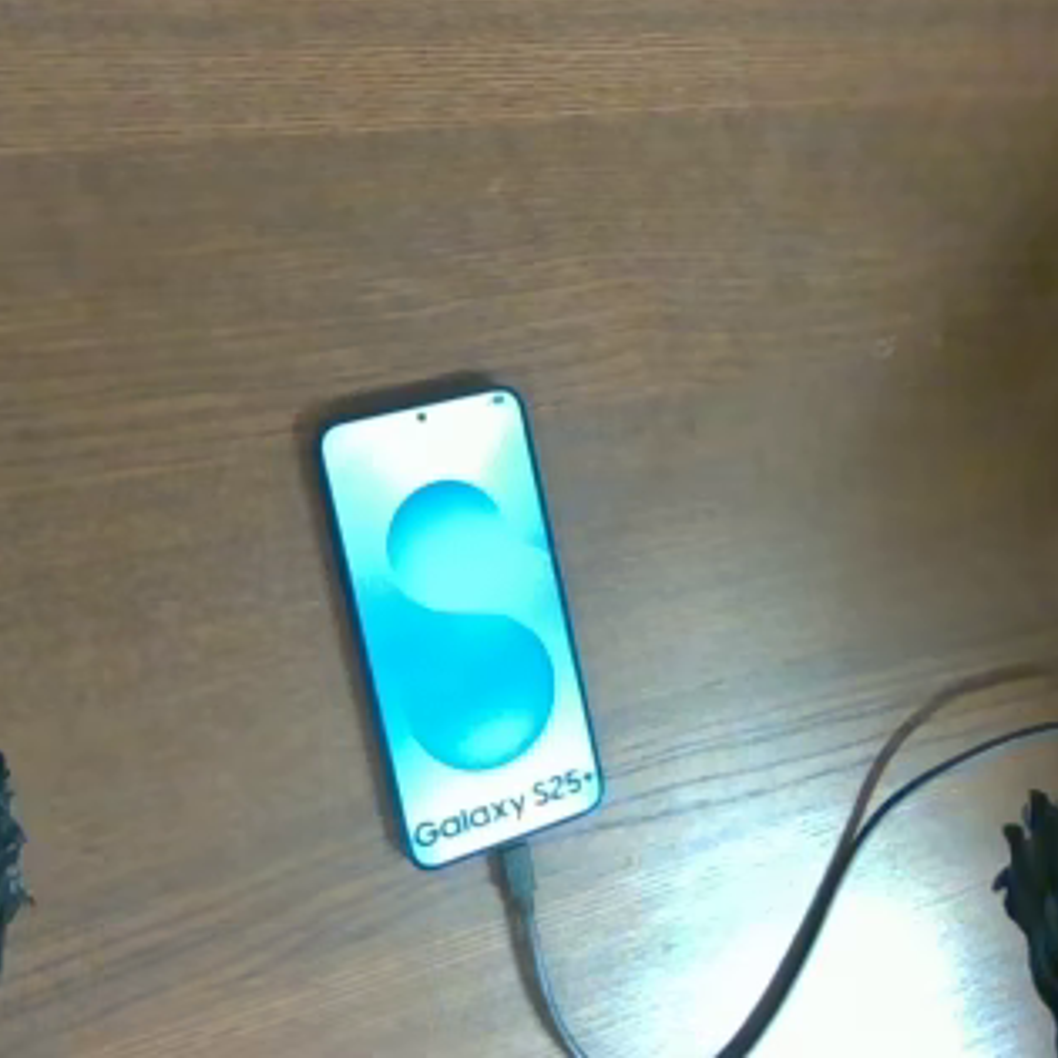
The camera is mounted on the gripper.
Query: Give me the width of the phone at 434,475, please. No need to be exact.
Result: 7 centimeters
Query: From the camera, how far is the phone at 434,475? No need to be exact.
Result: 38 centimeters
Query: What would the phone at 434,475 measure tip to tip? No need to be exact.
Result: 16 centimeters
